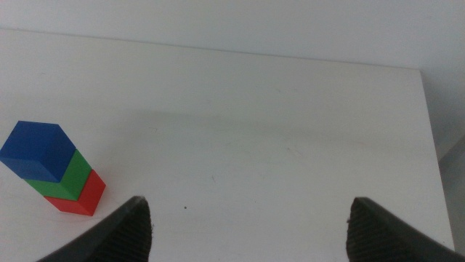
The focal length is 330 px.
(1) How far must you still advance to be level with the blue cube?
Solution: 0.229 meters.
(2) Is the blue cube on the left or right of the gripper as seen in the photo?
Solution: Left.
